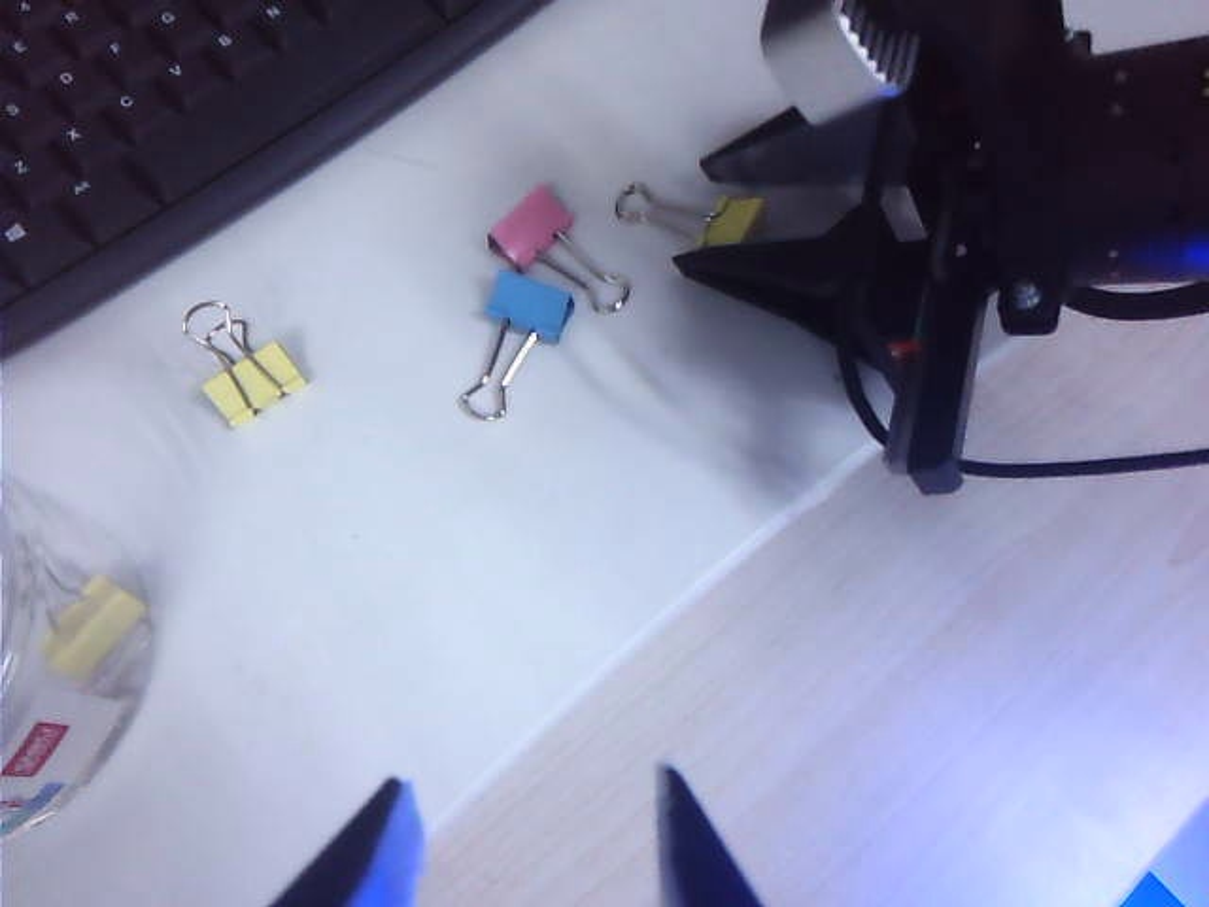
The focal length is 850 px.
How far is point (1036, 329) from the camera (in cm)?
22.2
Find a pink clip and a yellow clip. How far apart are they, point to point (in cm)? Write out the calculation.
Pink clip: pixel (535, 225), depth ≈ 28.6 cm
Yellow clip: pixel (89, 628), depth ≈ 22.2 cm
Difference in the image plane ≈ 16.2 cm
Depth difference = 28.6 - 22.2 = 6.4 cm
Distance = √(difference in the image plane² + depth difference²) = √(16.2² + 6.4²) = 17.4 cm
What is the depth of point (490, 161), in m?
0.304
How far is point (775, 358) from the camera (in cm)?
27.8
